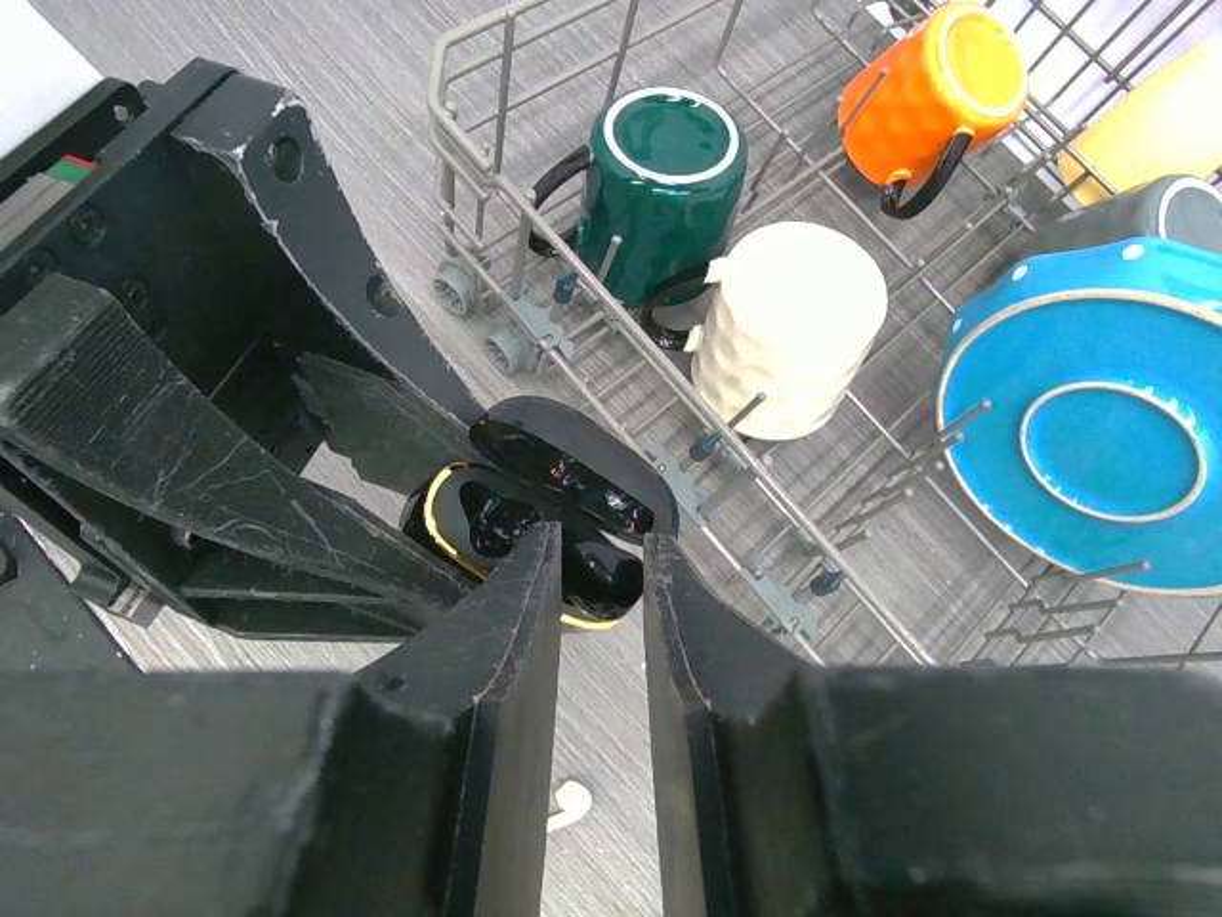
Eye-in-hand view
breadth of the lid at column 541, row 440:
19 millimeters
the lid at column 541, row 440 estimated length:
49 millimeters
